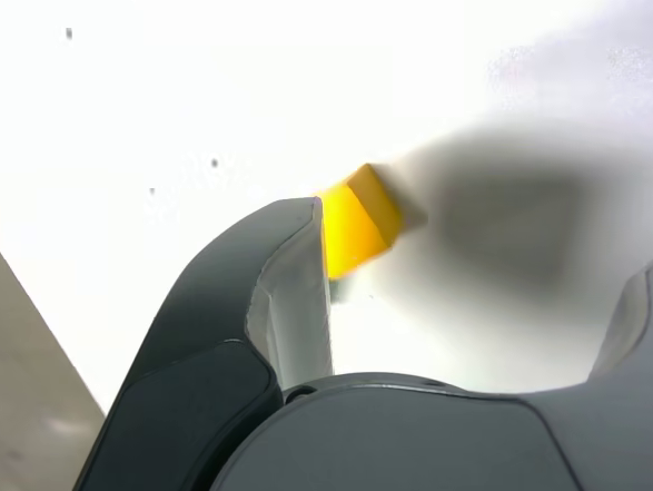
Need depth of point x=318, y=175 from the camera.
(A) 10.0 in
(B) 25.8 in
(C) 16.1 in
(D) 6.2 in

(A) 10.0 in

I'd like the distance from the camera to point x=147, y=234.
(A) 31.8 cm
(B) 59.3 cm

(A) 31.8 cm

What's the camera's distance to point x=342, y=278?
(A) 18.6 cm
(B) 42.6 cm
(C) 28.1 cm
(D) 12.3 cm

(C) 28.1 cm

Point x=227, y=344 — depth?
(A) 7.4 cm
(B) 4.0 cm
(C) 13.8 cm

(A) 7.4 cm

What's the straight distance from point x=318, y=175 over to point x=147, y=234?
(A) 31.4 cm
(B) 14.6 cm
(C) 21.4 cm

(B) 14.6 cm

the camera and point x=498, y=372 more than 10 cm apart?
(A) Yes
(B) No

(A) Yes

